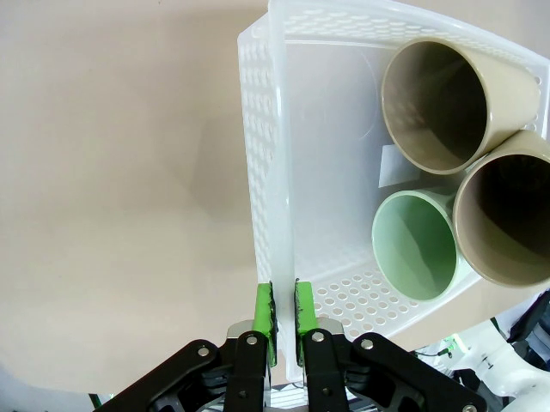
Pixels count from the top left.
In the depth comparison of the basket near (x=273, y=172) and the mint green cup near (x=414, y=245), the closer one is the basket.
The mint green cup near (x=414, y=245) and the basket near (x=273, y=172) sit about 17.6 cm from each other.
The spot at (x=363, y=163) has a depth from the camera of 23.8 cm.
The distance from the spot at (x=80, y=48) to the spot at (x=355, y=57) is 19.7 cm.
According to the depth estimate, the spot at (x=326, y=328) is 11.1 cm from the camera.
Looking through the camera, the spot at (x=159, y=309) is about 28.6 cm away.
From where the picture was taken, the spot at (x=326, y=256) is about 25.3 cm away.
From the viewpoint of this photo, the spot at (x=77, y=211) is 22.4 cm away.
